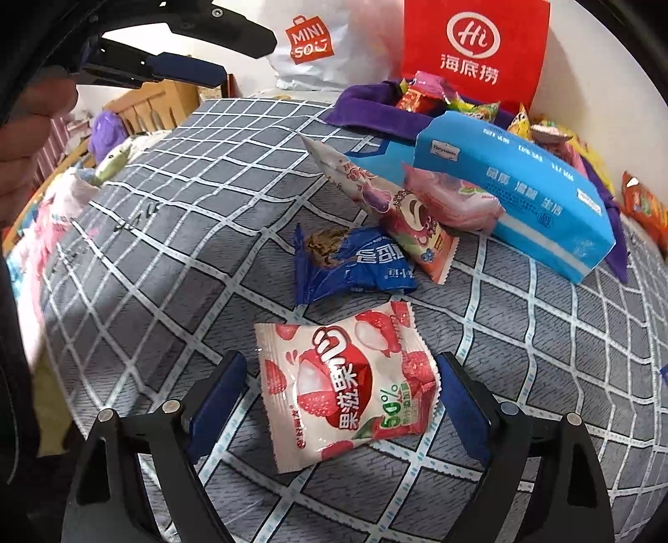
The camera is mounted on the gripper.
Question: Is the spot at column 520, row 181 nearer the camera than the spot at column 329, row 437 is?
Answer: no

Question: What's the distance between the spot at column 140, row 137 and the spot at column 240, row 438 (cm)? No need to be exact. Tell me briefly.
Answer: Best guess: 153 centimeters.

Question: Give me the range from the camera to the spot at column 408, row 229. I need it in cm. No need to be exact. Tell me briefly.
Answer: Maybe 13 centimeters.

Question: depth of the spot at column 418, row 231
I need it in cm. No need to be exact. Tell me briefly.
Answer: Depth: 14 centimeters.

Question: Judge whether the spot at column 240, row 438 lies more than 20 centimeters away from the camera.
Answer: no

